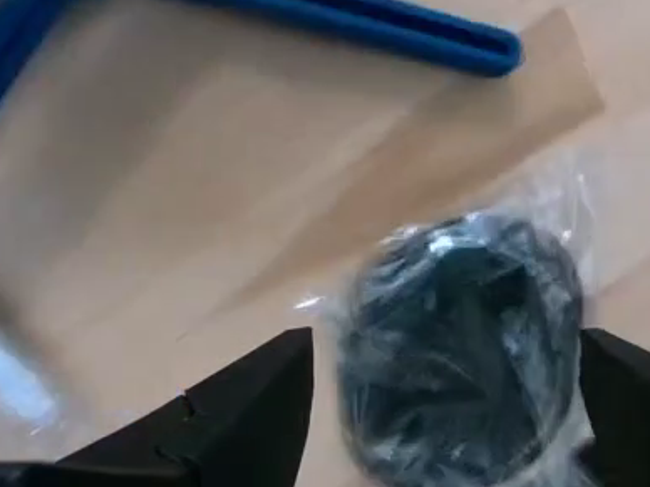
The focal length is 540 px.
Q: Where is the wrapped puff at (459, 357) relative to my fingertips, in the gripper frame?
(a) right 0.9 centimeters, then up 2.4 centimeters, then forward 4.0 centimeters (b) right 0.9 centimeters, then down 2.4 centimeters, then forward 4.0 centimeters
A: b
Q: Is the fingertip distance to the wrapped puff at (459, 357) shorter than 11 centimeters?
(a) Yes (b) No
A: a
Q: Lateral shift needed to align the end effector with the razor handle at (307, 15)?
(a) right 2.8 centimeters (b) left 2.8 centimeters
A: b
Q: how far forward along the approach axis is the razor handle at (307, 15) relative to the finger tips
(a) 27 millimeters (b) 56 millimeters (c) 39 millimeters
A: a
